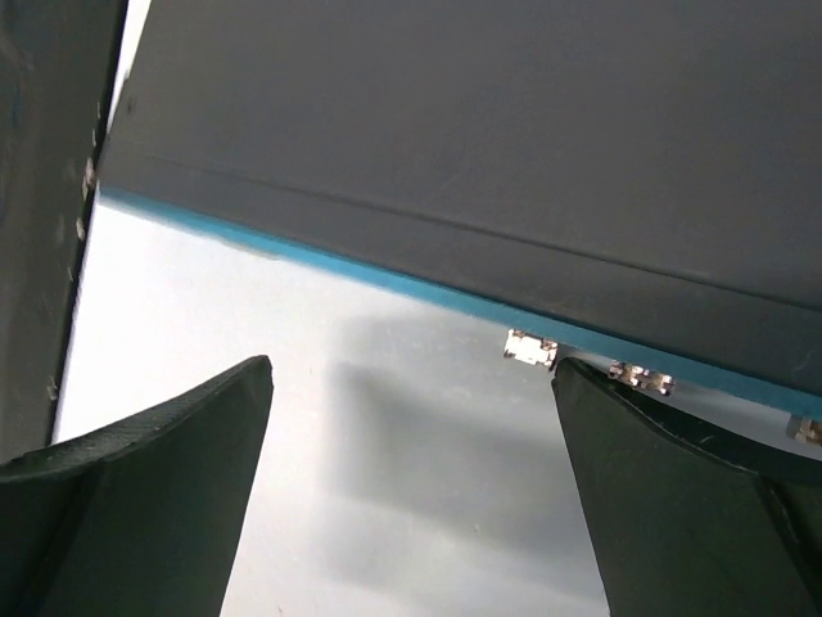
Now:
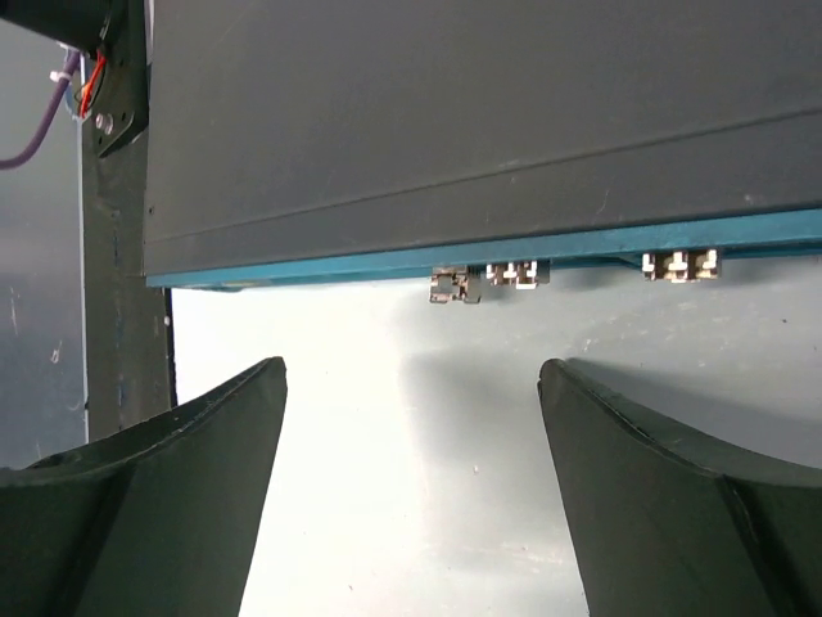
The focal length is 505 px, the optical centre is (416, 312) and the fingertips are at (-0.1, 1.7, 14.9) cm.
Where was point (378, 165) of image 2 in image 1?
[521, 199]
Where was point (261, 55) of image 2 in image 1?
out of view
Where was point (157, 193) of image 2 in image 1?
[143, 87]
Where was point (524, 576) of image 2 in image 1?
out of view
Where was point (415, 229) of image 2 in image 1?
[552, 294]
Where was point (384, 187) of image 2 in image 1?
[522, 228]
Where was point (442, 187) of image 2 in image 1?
[604, 261]
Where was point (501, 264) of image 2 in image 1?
[640, 367]
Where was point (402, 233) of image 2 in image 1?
[532, 291]
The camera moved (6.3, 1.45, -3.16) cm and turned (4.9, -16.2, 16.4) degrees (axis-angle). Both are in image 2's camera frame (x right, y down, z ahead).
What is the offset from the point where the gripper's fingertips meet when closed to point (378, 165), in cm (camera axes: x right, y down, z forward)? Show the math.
Same point in image 1: (521, 199)
Lens distortion: small
With the camera's turn undone = (521, 199) rotated by (-4.9, 16.2, -16.4) degrees = (643, 187)
Shift in x = 643 - 378 = 265 px
Pixels from centre = 643 - 416 = 227 px
Depth = (focal length * move right - pixels from centre * move ahead) / shift = (505 * 6.3 - 227 * (-3.16)) / 265 = (3181.5 - (-717.32)) / 265 = 3898.82 / 265 = 14.7 cm
Right of the camera = (x - centre x) * depth / focal length = (378 - 416) * 14.7 / 505 = -1.1 cm
Down from the camera = (y - centre y) * depth / focal length = (165 - 312) * 14.7 / 505 = -4.3 cm
Offset = (right, down, depth) - fingertips = (-1.1, -4.3, 14.7) - (-0.1, 1.7, 14.9) = (-1.0, -6.0, -0.2) cm
If I closed now, would that point be between the fingertips? no
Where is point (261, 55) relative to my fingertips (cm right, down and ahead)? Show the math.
Same point in image 1: out of view, so can't triangulate
Depth by eye: about 18.7 cm
Right of the camera = (x - centre x) * depth / focal length = (261 - 416) * 18.7 / 505 = -5.7 cm
Down from the camera = (y - centre y) * depth / focal length = (55 - 312) * 18.7 / 505 = -9.5 cm
Offset = (right, down, depth) - fingertips = (-5.7, -9.5, 18.7) - (-0.1, 1.7, 14.9) = (-5.6, -11.2, 3.8) cm
If I closed now, would that point be between the fingertips? no
